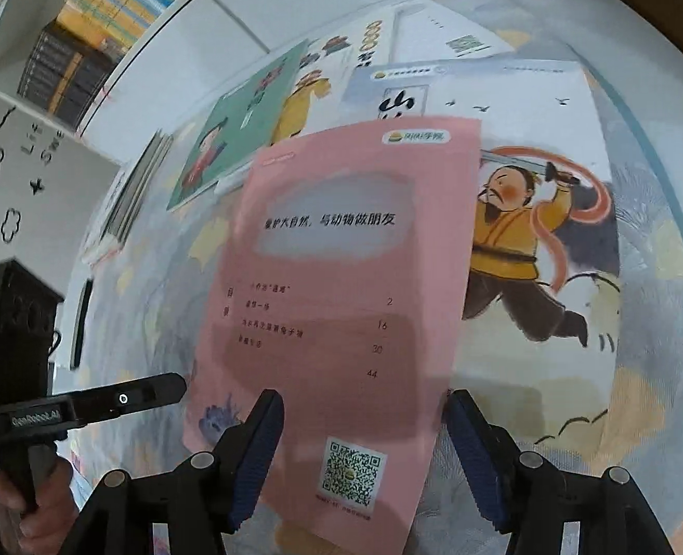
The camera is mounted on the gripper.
Find the distance between the spot at (373, 181) and the camera. Tell me briefly. The depth is 0.167 m.
What distance is the spot at (516, 298) from the camera at? Tell me briefly. Approximately 0.115 m.
The spot at (116, 128) is less than 1 m from camera, true? yes
How far back from the lens is the spot at (194, 409)? Tell me briefly. The camera is 0.190 m from the spot at (194, 409).
